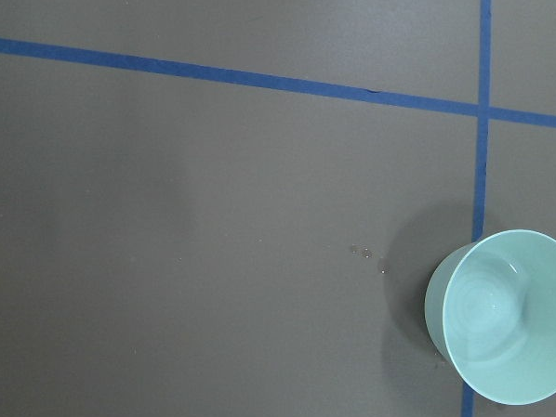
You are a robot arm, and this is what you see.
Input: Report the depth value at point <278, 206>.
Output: About 32 centimetres.
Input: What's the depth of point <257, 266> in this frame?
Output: About 31 centimetres.
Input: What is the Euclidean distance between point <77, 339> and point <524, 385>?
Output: About 32 centimetres.
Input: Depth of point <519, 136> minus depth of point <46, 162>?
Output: About 6 centimetres.
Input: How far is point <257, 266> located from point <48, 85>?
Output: About 19 centimetres.
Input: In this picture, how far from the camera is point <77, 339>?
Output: About 29 centimetres.
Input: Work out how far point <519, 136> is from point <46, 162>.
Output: About 36 centimetres.
